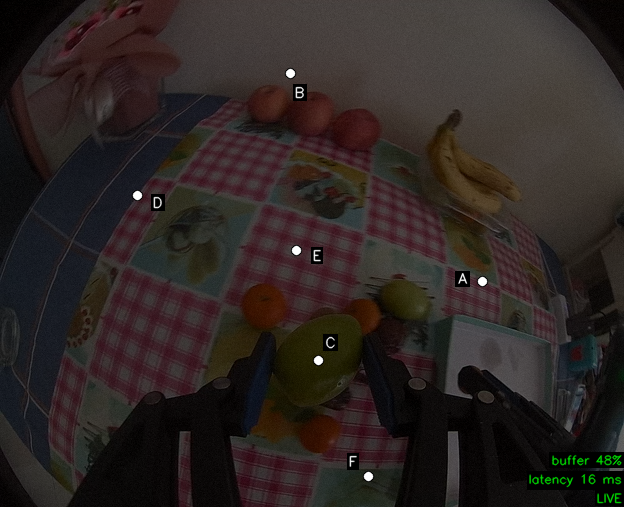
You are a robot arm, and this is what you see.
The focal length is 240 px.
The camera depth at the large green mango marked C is ten centimetres.
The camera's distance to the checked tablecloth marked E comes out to twenty-five centimetres.
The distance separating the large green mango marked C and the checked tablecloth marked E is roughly seventeen centimetres.
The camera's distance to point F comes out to seventeen centimetres.
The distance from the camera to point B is thirty-one centimetres.
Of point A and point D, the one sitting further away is point A.
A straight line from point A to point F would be thirty centimetres long.
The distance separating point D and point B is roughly thirty-three centimetres.
